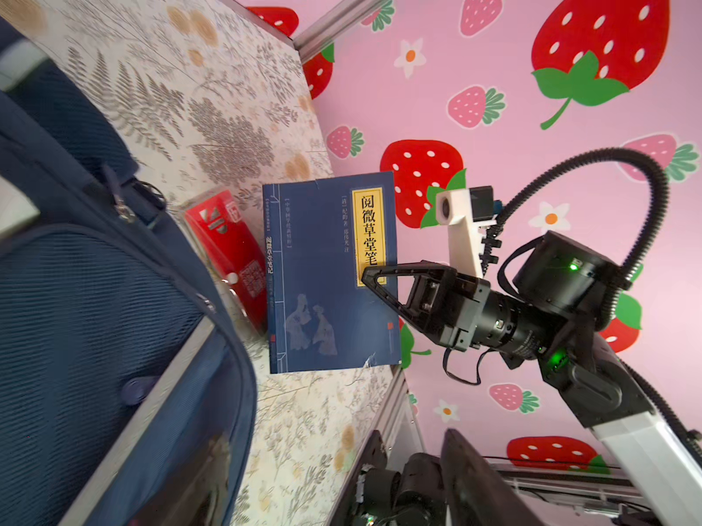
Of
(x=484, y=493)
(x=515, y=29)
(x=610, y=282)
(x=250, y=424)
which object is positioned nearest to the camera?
(x=484, y=493)

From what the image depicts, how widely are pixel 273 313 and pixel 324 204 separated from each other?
0.373ft

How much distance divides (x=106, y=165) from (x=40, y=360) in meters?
0.13

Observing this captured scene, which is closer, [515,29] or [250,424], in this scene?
[250,424]

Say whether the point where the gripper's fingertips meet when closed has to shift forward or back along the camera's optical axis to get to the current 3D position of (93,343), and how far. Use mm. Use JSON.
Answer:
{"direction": "forward", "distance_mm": 67}

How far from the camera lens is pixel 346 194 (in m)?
0.30

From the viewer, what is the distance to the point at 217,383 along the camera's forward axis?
0.20m

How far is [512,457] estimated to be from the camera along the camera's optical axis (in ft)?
2.27

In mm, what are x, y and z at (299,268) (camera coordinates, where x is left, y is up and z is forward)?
(53, -6, 294)

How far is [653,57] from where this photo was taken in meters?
0.47

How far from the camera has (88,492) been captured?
13.8cm

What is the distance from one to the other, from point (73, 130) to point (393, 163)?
552 mm

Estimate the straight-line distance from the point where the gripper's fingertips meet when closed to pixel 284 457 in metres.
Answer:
0.33

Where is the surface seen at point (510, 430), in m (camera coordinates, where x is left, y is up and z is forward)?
(-0.367, -0.362, 0.682)

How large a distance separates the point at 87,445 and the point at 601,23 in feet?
2.48

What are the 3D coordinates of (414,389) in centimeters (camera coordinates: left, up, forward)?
(-16.3, -30.8, 76.3)

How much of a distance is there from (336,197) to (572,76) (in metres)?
0.48

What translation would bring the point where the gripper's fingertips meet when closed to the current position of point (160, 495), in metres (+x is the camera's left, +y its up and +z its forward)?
(0.039, 0.004, -0.028)

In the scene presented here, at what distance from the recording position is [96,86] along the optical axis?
0.26 metres

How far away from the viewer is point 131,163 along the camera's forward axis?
219 mm

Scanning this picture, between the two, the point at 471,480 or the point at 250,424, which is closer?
the point at 471,480

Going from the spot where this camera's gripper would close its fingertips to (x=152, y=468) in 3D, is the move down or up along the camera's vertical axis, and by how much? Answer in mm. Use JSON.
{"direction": "down", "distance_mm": 58}

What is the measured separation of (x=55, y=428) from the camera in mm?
138

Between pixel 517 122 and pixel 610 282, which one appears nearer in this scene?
pixel 610 282

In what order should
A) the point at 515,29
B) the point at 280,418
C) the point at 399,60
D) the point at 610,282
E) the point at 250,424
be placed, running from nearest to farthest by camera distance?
the point at 250,424, the point at 610,282, the point at 280,418, the point at 515,29, the point at 399,60

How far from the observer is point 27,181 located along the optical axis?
0.16m

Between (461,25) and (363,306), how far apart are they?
54.3cm
